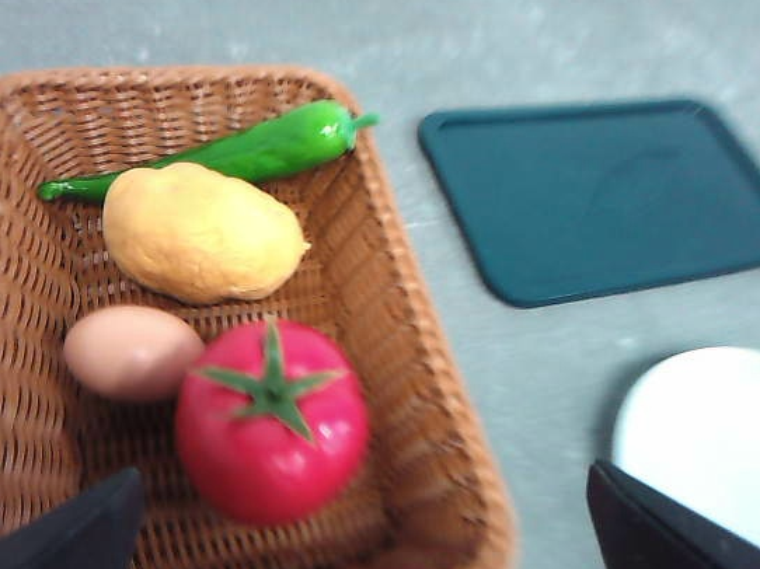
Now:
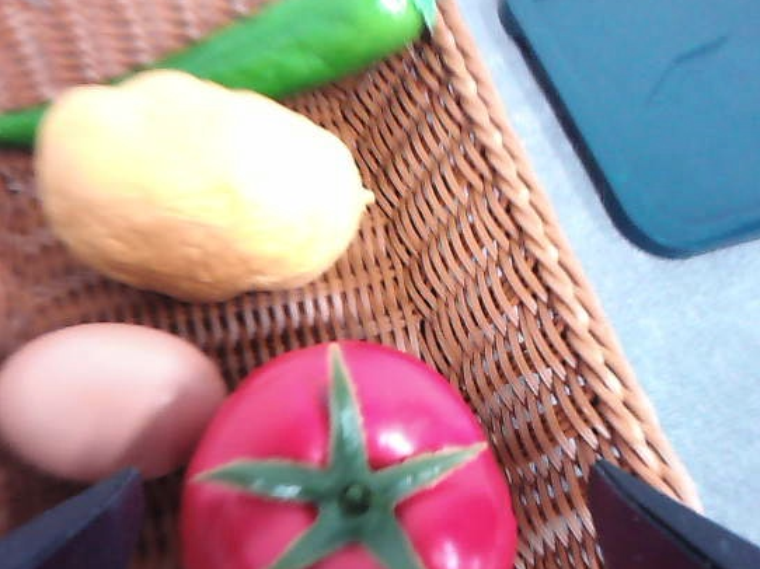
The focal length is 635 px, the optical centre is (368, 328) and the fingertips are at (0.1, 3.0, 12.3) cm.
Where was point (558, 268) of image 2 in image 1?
[415, 293]
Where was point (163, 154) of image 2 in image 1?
[182, 210]
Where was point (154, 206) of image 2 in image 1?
[174, 238]
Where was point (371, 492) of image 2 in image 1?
[283, 390]
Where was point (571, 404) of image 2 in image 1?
[416, 374]
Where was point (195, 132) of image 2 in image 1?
[202, 199]
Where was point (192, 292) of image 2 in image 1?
[191, 294]
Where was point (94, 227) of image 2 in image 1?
[137, 249]
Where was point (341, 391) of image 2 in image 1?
[272, 340]
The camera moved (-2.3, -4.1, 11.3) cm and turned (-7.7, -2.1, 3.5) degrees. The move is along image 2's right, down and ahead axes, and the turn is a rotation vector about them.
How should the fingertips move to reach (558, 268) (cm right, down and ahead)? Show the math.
Same point in image 1: (415, 293)
Lens distortion: small
Without the rotation = (415, 293) rotated by (7.7, 2.1, -3.5) degrees = (435, 202)
Parallax in x = 435 - 558 = -123 px
Pixels from centre = 435 - 368 = 67 px
Depth = (focal length * move right - pixels from centre * move ahead) / parallax = (635 * (-2.3) - 67 * 11.3) / (-123) = (-1460.5 - 757.1) / (-123) = -2217.6 / (-123) = 18.0 cm
Right of the camera = (x - centre x) * depth / focal length = (558 - 368) * 18.0 / 635 = 5.4 cm
Down from the camera = (y - centre y) * depth / focal length = (268 - 328) * 18.0 / 635 = -1.7 cm
From the fingertips = (right, down, depth) - fingertips = (5.4, -1.7, 18.0) - (0.1, 3.0, 12.3) = (5.3, -4.7, 5.7) cm
Between the fingers? no
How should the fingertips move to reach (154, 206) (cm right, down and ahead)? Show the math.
Same point in image 1: (174, 238)
Lens distortion: small
Without the rotation = (174, 238) rotated by (7.7, 2.1, -3.5) degrees = (186, 162)
Parallax in y = 162 - 206 = -44 px
Pixels from centre = 162 - 328 = -166 px
Depth = (focal length * move down - pixels from centre * move ahead) / parallax = (635 * (-4.1) - (-166) * 11.3) / (-44) = (-2603.5 - (-1875.8)) / (-44) = -727.7 / (-44) = 16.5 cm
Right of the camera = (x - centre x) * depth / focal length = (154 - 368) * 16.5 / 635 = -5.6 cm
Down from the camera = (y - centre y) * depth / focal length = (206 - 328) * 16.5 / 635 = -3.2 cm
From the fingertips = (right, down, depth) - fingertips = (-5.6, -3.2, 16.5) - (0.1, 3.0, 12.3) = (-5.7, -6.2, 4.2) cm
Between the fingers? no
